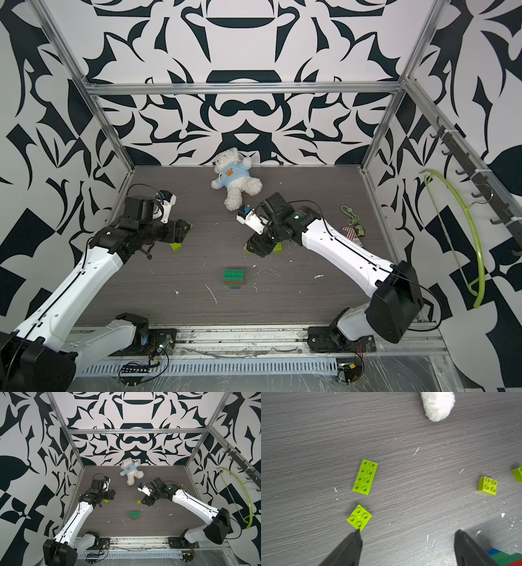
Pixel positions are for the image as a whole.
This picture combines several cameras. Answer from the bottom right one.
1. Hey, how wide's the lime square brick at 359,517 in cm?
3.2
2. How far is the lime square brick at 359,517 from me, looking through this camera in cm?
23.8
